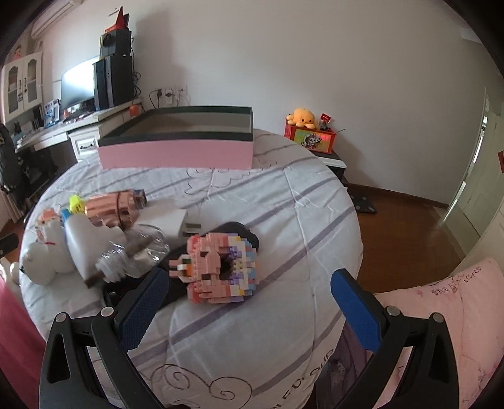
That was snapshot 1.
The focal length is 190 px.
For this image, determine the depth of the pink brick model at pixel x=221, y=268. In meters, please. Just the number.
0.134
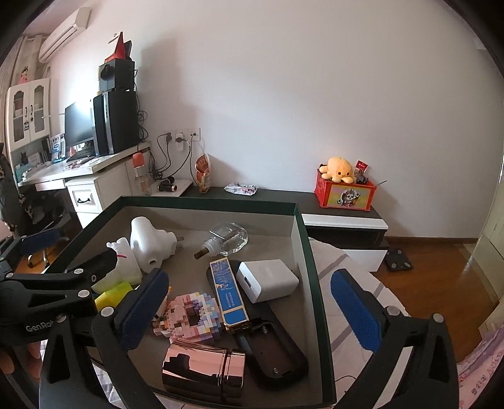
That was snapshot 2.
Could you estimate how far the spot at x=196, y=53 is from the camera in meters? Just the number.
0.821
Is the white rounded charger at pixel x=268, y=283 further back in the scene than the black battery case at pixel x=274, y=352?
Yes.
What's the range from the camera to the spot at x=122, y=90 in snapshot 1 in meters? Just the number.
0.882
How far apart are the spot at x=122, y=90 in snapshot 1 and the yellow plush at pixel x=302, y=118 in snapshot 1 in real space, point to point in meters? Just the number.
1.212
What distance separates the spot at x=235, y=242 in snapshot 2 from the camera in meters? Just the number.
0.242
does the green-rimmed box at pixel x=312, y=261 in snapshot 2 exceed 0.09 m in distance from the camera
Yes.
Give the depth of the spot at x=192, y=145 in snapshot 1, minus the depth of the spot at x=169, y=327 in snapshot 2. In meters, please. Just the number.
0.136
